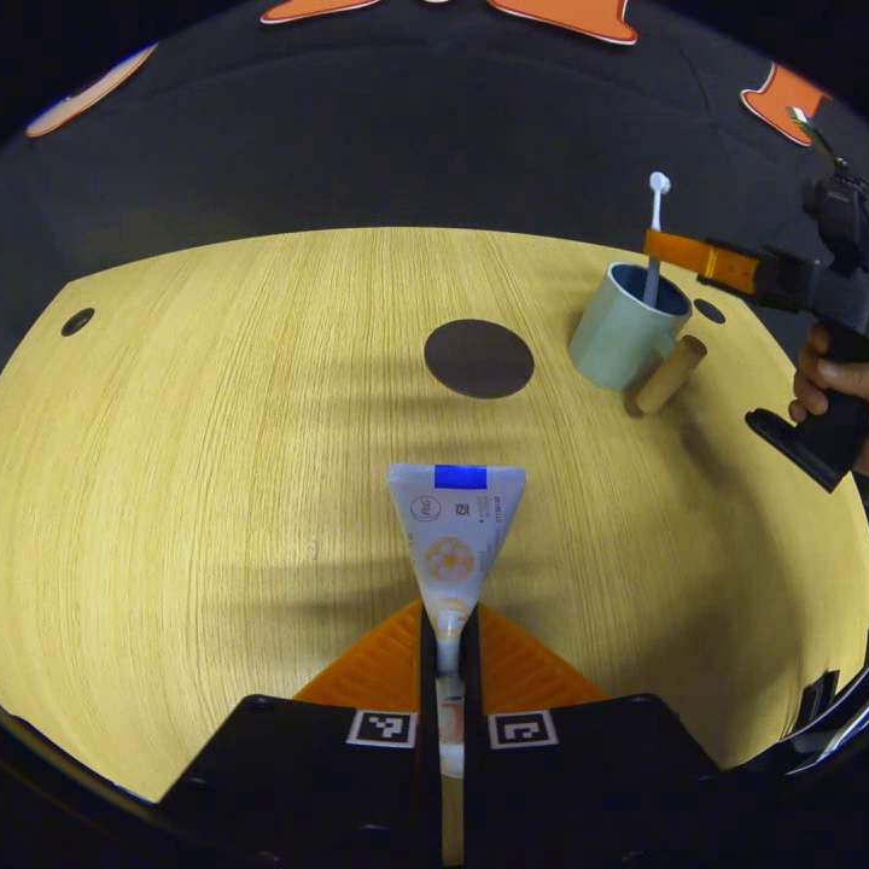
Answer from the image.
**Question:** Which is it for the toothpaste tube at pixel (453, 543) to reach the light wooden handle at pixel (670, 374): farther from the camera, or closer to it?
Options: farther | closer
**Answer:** farther

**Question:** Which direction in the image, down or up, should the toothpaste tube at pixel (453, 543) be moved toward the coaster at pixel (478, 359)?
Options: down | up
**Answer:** up

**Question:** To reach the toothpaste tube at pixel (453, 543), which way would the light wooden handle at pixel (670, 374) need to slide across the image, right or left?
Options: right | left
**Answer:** left

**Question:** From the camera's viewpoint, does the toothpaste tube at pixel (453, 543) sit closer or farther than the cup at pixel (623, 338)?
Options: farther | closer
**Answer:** closer

